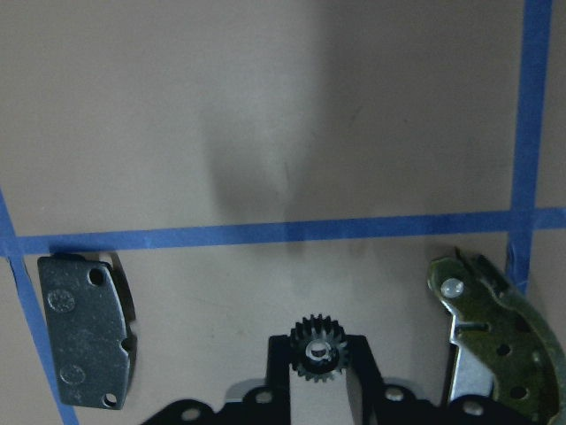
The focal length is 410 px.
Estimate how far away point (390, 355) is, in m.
0.205
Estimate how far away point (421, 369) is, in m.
0.206
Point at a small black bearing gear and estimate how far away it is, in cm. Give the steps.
Pixel: (319, 343)
Opposite edges: (292, 350), (346, 346)
Size in the image = √((346 − 292)² + (350 − 346)²) = 54 px
Real size ≈ 1.9 cm
Depth = focal length × real size ÷ size in the image = 410 × 1.9 ÷ 54 = 14.4 cm
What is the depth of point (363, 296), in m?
0.195
